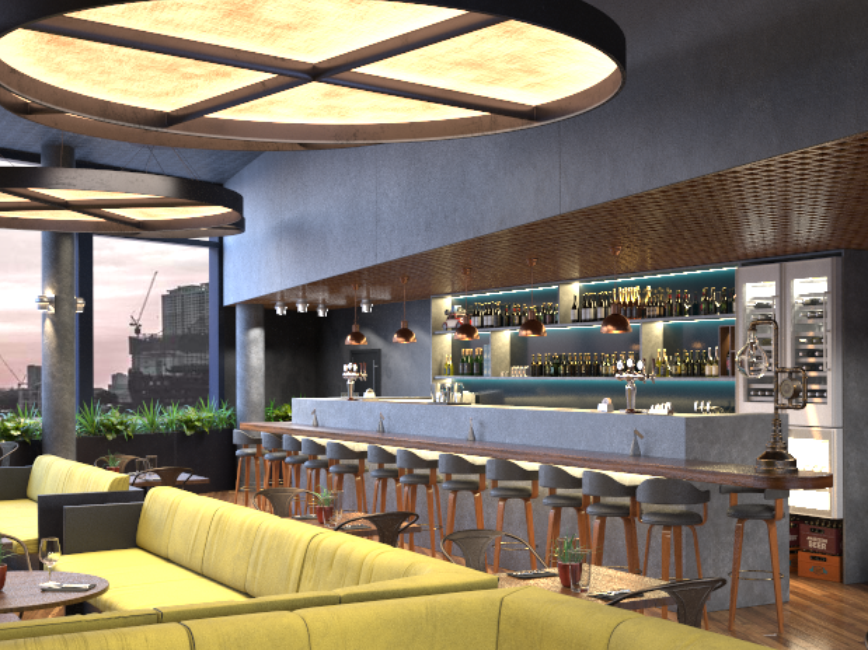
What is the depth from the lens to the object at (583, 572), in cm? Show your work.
Edges: (581, 549), (583, 592)
Physical size across the line of sight: about 19.2 cm
Apparent size = sqrt((583 - 581)^2 + (592 - 549)^2) = 43 px
Focal length: about 1240 px
Depth = focal length * physical size / apparent size = 1240 * 19.2 / 43 = 553.7 cm
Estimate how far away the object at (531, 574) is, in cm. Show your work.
Edges: (507, 576), (557, 572)
Physical size across the line of sight: about 23.8 cm
Apparent size = sqrt((557 - 507)^2 + (576 - 572)^2) = 50 px
Depth = focal length * physical size / apparent size = 1240 * 23.8 / 50 = 590.2 cm
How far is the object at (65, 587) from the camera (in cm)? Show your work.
Edges: (40, 586), (96, 586)
Physical size across the line of sight: about 25.1 cm
Apparent size = 96 - 40 = 56 px
Depth = focal length * physical size / apparent size = 1240 * 25.1 / 56 = 555.8 cm
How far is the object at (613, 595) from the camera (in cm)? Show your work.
Edges: (590, 597), (644, 593)
Physical size across the line of sight: about 23.2 cm
Apparent size = sqrt((644 - 590)^2 + (597 - 593)^2) = 54 px
Depth = focal length * physical size / apparent size = 1240 * 23.2 / 54 = 532.7 cm
